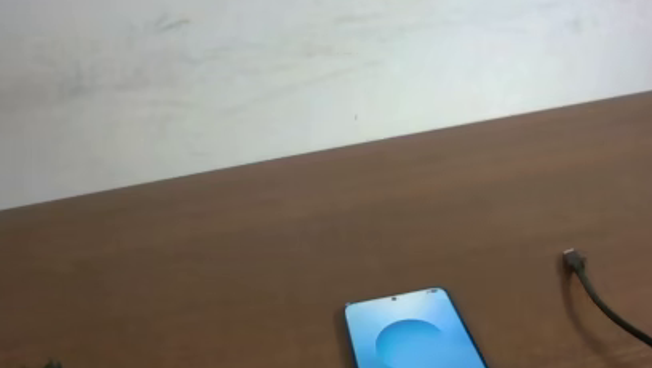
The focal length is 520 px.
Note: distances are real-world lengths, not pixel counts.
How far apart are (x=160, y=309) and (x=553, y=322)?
287 millimetres

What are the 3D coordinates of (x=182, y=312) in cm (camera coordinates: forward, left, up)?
(39.5, 11.2, -10.1)

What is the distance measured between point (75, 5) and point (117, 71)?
73 millimetres

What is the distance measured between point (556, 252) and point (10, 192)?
0.589m

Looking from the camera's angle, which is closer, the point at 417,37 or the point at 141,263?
the point at 141,263

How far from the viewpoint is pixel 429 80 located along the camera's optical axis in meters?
0.626

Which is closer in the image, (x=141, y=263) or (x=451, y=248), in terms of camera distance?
(x=451, y=248)

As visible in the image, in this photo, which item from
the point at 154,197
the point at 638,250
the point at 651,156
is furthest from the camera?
the point at 154,197

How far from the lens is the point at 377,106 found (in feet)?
2.065

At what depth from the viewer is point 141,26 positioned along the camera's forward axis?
55.0 centimetres

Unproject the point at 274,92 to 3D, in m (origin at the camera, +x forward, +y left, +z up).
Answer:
(0.602, 0.060, 0.104)

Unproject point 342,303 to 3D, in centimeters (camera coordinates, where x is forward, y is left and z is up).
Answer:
(38.2, -1.2, -8.9)

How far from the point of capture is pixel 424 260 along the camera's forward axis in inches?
16.41

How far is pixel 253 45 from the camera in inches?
22.72

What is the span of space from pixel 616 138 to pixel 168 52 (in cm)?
49.0

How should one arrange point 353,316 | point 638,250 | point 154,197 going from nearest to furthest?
1. point 353,316
2. point 638,250
3. point 154,197

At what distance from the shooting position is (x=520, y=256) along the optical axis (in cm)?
40.5

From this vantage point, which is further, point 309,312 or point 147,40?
point 147,40

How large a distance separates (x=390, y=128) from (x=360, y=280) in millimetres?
284

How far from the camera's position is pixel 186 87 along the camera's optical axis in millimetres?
584

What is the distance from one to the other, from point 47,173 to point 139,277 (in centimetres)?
24.2

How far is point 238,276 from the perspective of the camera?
1.412 ft

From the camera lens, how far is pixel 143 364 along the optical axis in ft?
1.145
